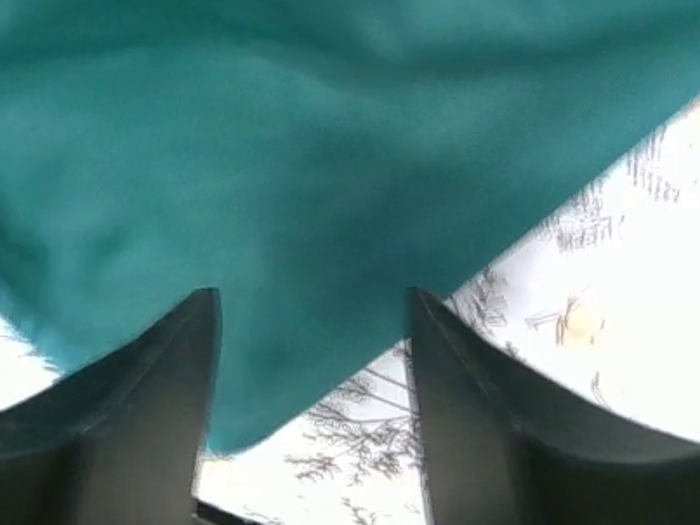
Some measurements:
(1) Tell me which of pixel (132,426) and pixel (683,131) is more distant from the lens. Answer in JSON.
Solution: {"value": "pixel (683,131)"}
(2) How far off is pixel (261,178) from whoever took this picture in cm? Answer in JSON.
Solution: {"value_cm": 17.3}
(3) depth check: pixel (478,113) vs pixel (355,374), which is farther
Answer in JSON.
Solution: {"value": "pixel (355,374)"}
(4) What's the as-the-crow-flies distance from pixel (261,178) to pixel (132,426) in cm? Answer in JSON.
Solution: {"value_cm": 9.9}
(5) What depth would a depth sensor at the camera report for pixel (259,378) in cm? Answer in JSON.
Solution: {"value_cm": 19.6}
